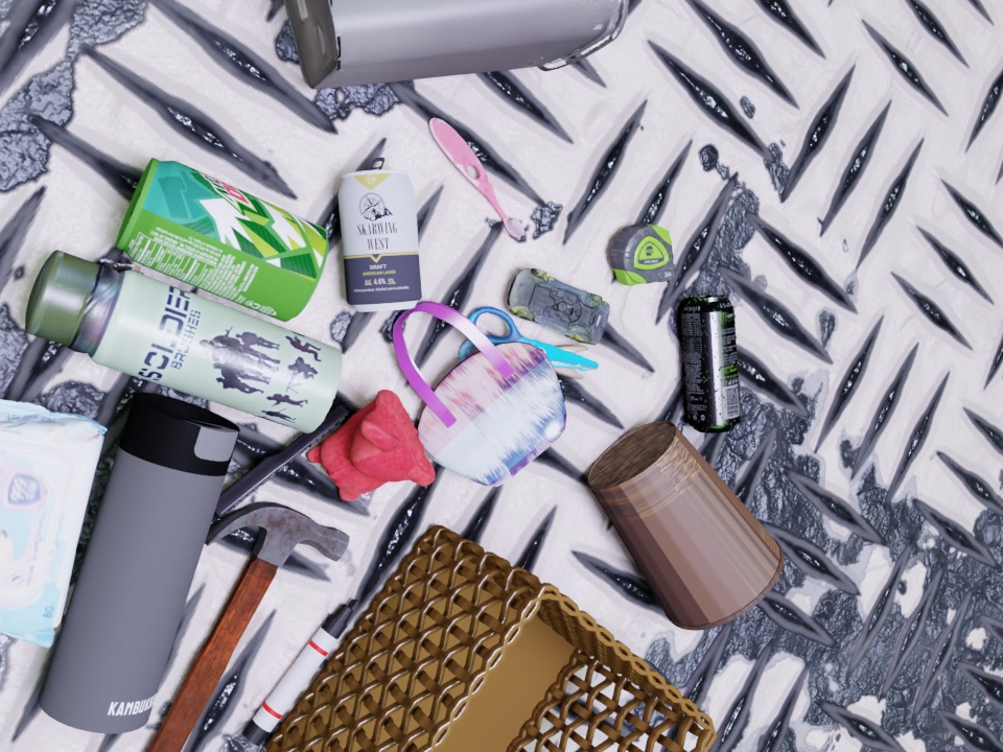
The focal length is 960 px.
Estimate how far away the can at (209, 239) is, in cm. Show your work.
Opposite edges: (129, 203), (319, 280)
True size across the view: about 16.0 cm
Apparent size = sqrt((319 - 129)^2 + (280 - 203)^2) = 205 px
Depth = focal length * true size / apparent size = 960 * 16.0 / 205 = 74.9 cm
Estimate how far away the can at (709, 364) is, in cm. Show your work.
Opposite edges: (704, 296), (714, 432)
True size across the view: about 13.9 cm
Apparent size = sqrt((714 - 704)^2 + (432 - 296)^2) = 136 px
Depth = focal length * true size / apparent size = 960 * 13.9 / 136 = 98.1 cm
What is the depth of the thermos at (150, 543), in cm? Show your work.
Opposite edges: (191, 404), (90, 732)
True size across the view: about 26.2 cm
Apparent size = sqrt((191 - 90)^2 + (732 - 404)^2) = 343 px
Depth = focal length * true size / apparent size = 960 * 26.2 / 343 = 73.3 cm
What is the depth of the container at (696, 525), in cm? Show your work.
Opposite edges: (608, 447), (749, 609)
True size across the view: about 21.0 cm
Apparent size = sqrt((749 - 608)^2 + (609 - 447)^2) = 215 px
Depth = focal length * true size / apparent size = 960 * 21.0 / 215 = 93.8 cm
